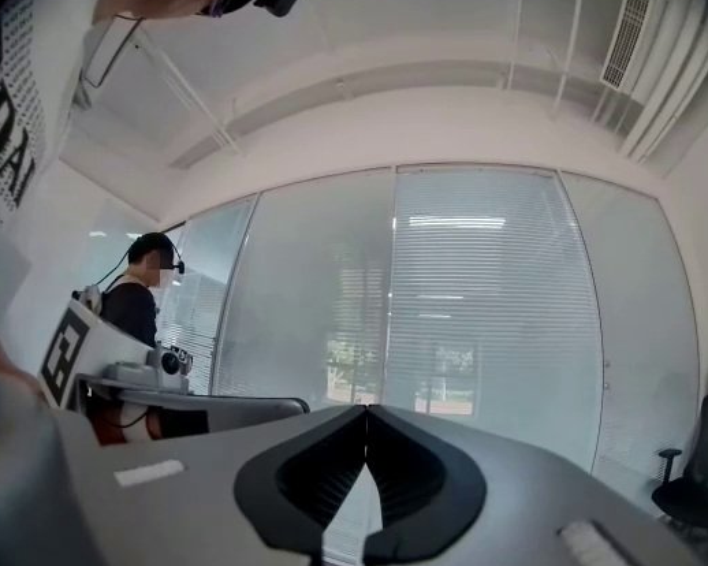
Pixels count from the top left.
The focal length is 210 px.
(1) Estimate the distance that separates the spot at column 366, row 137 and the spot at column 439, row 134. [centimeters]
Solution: Approximately 49.9 centimeters.
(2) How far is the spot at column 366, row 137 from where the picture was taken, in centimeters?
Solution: Roughly 133.8 centimeters from the viewpoint.
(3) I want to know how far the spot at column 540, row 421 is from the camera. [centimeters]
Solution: It's 56.6 centimeters away.
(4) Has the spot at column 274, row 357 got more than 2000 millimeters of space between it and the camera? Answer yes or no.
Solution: No
